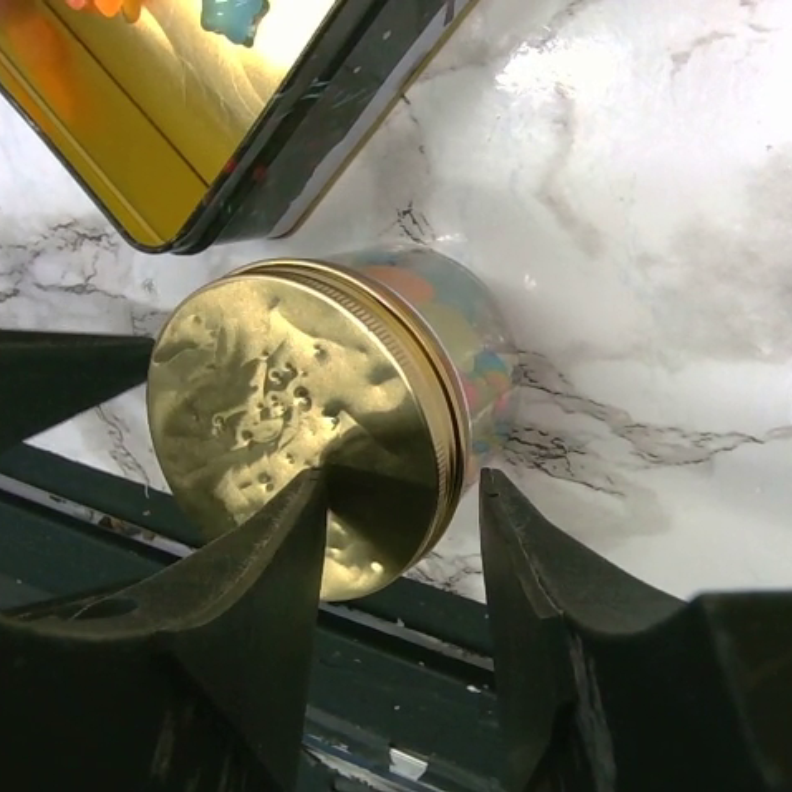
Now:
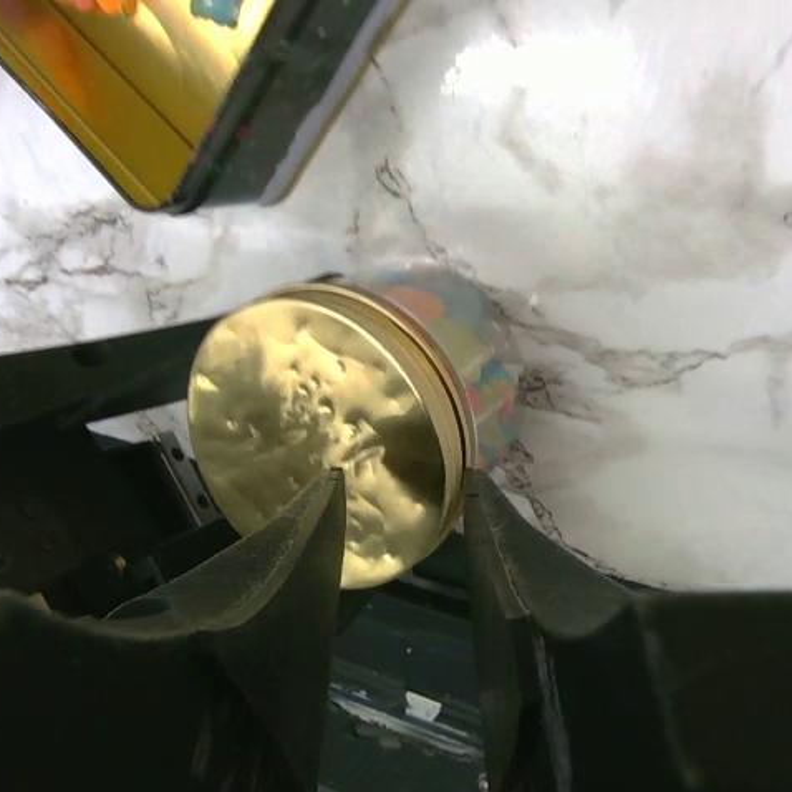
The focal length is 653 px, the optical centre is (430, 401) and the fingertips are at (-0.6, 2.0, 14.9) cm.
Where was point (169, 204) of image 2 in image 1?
[173, 246]
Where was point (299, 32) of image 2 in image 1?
[335, 71]
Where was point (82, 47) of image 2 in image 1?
[71, 46]
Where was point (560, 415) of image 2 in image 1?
[580, 485]
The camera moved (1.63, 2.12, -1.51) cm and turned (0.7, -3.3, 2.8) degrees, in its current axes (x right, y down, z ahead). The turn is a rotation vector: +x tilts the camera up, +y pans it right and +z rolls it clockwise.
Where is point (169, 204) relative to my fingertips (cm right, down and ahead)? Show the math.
Same point in image 1: (173, 246)
Lens distortion: small
Without the rotation = (173, 246) rotated by (-0.7, 3.3, -2.8) degrees = (209, 269)
Shift in y = 269 - 204 = 65 px
Pixels from centre = 269 - 401 = -132 px
Depth = (focal length * move down - pixels from centre * move ahead) / shift = (653 * 2.12 - (-132) * (-1.51)) / 65 = (1384.36 - 199.32) / 65 = 1185.04 / 65 = 18.2 cm
Right of the camera = (x - centre x) * depth / focal length = (169 - 430) * 18.2 / 653 = -7.3 cm
Down from the camera = (y - centre y) * depth / focal length = (204 - 401) * 18.2 / 653 = -5.5 cm
From the fingertips = (right, down, depth) - fingertips = (-7.3, -5.5, 18.2) - (-0.6, 2.0, 14.9) = (-6.7, -7.5, 3.3) cm
Is that point where the fingertips would close? no
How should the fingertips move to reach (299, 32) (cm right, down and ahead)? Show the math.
Same point in image 1: (335, 71)
Lens distortion: small
Without the rotation = (335, 71) rotated by (-0.7, 3.3, -2.8) degrees = (358, 87)
Shift in x = 358 - 299 = 59 px
Pixels from centre = 358 - 430 = -72 px
Depth = (focal length * move right - pixels from centre * move ahead) / shift = (653 * 1.63 - (-72) * (-1.51)) / 59 = (1064.39 - 108.72) / 59 = 955.67 / 59 = 16.2 cm
Right of the camera = (x - centre x) * depth / focal length = (299 - 430) * 16.2 / 653 = -3.2 cm
Down from the camera = (y - centre y) * depth / focal length = (32 - 401) * 16.2 / 653 = -9.2 cm
From the fingertips = (right, down, depth) - fingertips = (-3.2, -9.2, 16.2) - (-0.6, 2.0, 14.9) = (-2.6, -11.2, 1.3) cm
Is that point where the fingertips would close? no
